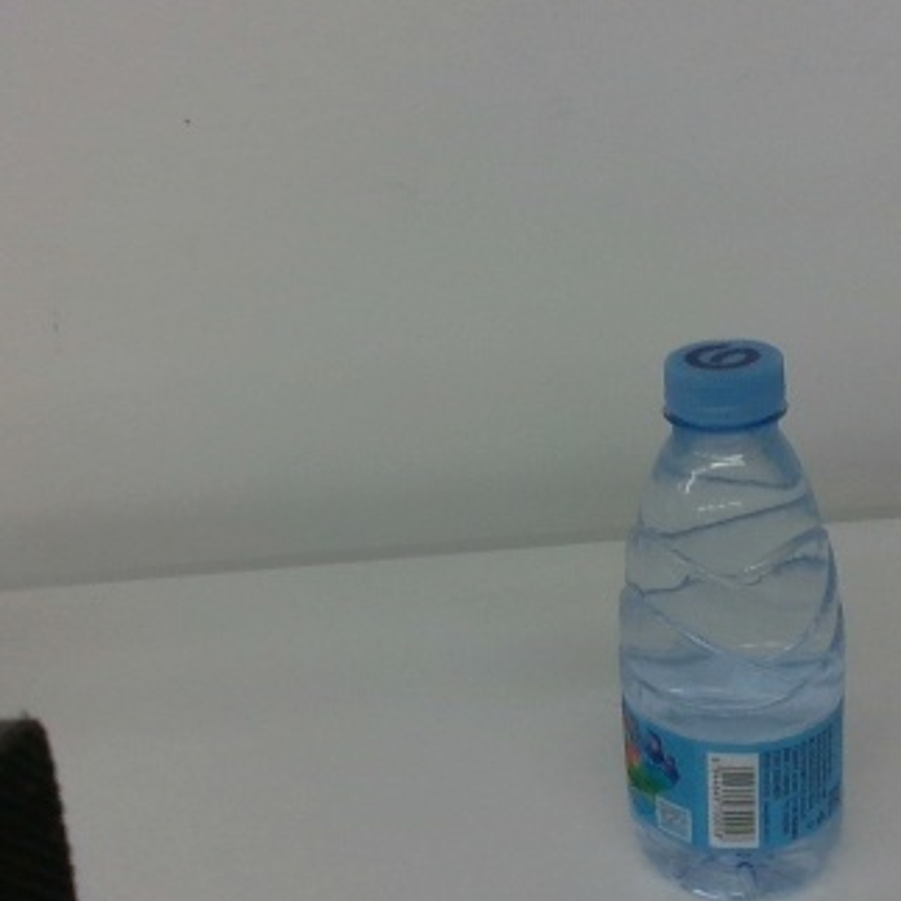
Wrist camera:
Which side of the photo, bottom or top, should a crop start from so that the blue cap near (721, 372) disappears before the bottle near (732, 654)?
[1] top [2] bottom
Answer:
1
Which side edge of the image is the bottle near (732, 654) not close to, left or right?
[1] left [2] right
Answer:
1
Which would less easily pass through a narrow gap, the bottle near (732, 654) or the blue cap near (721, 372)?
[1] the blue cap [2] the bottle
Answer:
2
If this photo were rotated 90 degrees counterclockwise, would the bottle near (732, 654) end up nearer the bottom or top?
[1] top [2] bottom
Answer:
1
